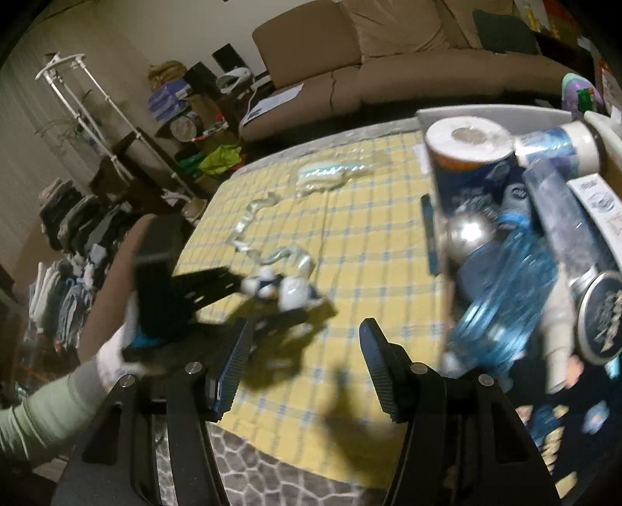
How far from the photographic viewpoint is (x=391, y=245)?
0.271 m

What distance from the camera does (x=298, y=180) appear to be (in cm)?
38.3

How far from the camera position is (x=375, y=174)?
35.7 centimetres

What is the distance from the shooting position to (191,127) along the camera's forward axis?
4.472 feet

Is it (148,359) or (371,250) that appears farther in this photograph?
(371,250)

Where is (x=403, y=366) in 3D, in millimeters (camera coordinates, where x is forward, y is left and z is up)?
(79, -37, -41)

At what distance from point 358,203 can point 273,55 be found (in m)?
1.439

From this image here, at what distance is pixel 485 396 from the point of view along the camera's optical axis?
0.054 meters

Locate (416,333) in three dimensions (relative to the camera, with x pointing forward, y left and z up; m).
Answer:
(0.202, -0.105, -0.071)

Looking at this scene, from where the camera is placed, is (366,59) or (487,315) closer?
(487,315)

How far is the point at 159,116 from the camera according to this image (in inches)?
53.17

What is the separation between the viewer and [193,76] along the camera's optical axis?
119.0cm

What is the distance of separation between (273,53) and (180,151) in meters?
1.009

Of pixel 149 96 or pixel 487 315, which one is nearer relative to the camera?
pixel 487 315

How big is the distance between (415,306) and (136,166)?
1.679 meters

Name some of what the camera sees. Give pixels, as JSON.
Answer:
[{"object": "pale-green sleeve", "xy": [42, 417]}]

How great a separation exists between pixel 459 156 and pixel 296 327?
0.249 metres

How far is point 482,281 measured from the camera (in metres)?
0.125
